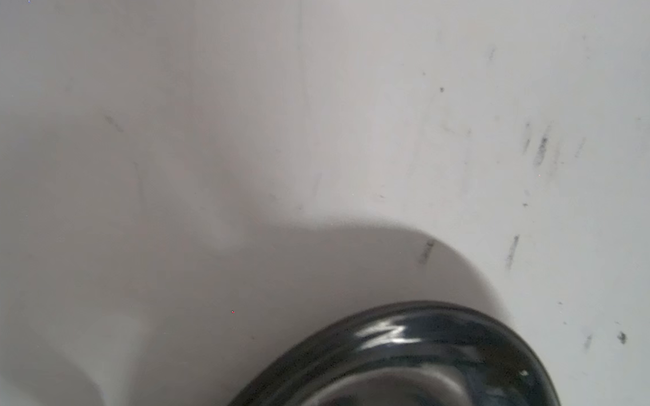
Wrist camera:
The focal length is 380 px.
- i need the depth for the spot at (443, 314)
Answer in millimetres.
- I'd say 110 millimetres.
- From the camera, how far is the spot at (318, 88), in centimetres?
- 11 centimetres.
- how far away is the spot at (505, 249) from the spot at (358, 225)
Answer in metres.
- That's roughly 0.06 metres.
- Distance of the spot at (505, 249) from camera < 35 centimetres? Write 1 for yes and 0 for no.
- 1
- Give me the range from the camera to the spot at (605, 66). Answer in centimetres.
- 17 centimetres.
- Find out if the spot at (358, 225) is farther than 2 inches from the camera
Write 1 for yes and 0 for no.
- 1
